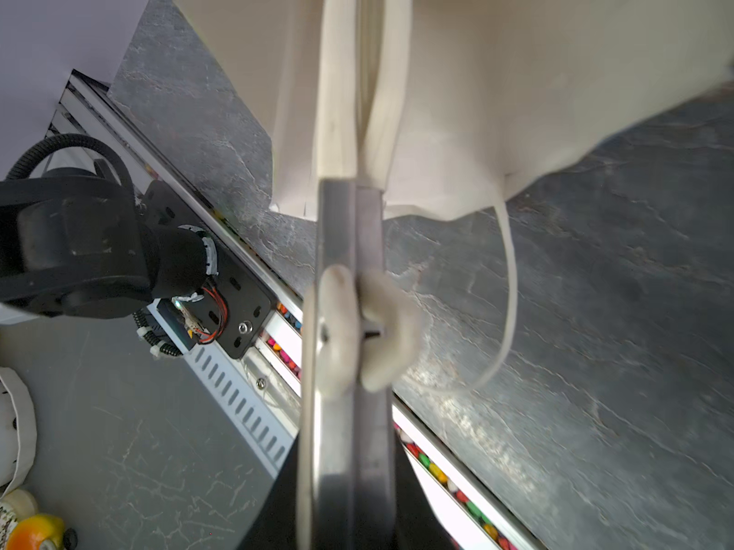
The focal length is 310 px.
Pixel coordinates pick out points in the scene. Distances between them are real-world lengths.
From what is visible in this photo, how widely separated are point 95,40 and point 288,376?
0.473 m

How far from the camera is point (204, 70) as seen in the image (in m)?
0.308

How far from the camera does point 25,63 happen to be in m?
0.339

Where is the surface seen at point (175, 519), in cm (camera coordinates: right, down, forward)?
(-20.1, 23.9, 31.5)

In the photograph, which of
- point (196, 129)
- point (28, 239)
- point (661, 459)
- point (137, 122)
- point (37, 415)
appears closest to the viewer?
point (28, 239)

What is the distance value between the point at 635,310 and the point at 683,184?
0.075m

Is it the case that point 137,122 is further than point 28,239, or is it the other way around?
point 137,122

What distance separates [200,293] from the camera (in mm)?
292

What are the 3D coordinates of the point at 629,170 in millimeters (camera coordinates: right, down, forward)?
(162, -61, 203)

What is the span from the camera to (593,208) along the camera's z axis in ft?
0.685

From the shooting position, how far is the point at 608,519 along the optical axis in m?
0.208

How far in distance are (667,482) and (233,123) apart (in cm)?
41.6

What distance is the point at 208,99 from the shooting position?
0.306m

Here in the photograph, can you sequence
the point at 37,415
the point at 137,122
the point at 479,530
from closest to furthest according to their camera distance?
the point at 479,530 → the point at 137,122 → the point at 37,415

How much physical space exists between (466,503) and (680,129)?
26.6cm

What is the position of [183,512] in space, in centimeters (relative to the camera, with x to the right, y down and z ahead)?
(-19.0, 22.9, 31.2)

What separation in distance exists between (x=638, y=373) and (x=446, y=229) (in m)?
0.142

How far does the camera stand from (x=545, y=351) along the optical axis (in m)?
0.217

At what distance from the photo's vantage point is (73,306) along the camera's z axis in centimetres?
17.8

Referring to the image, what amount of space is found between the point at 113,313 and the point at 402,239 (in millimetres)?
214

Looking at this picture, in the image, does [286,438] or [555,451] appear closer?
[555,451]

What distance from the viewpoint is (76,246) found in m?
0.168

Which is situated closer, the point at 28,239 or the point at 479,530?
the point at 28,239
